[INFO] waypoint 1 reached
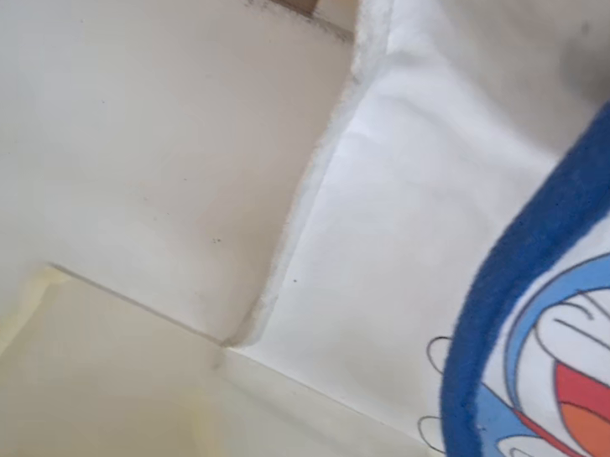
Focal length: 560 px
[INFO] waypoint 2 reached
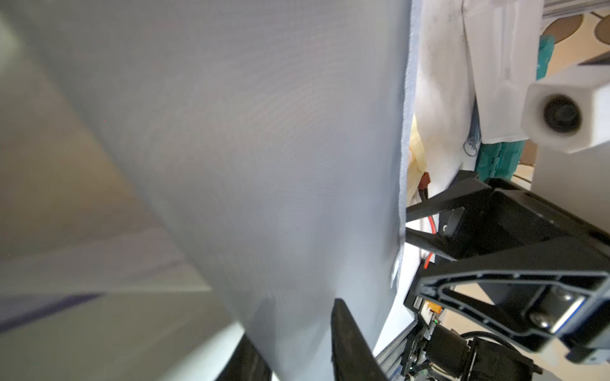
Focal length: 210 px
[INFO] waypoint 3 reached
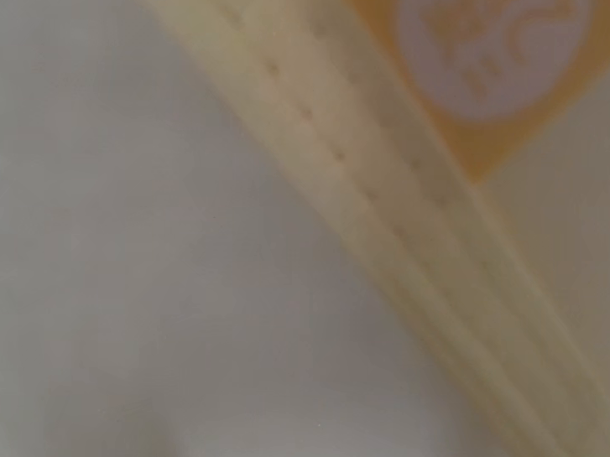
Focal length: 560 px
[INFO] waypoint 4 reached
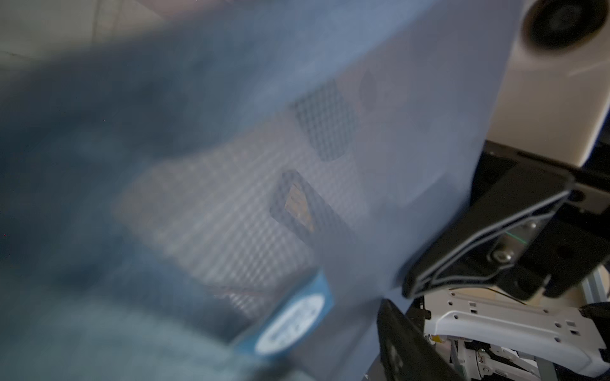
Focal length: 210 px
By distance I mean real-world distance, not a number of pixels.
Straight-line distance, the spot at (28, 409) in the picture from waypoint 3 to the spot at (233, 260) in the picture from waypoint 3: 34 millimeters.
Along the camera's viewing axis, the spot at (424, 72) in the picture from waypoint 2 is 168 millimeters out.
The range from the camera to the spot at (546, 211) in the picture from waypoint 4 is 101 millimeters.
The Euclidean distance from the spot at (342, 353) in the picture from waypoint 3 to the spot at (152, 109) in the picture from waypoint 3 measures 40 millimeters.
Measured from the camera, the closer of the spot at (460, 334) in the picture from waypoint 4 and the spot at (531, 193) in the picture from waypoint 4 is the spot at (531, 193) in the picture from waypoint 4.
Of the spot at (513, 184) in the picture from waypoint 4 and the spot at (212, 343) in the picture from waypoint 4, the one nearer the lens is the spot at (212, 343) in the picture from waypoint 4.
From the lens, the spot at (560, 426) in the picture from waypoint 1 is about 207 millimeters away.
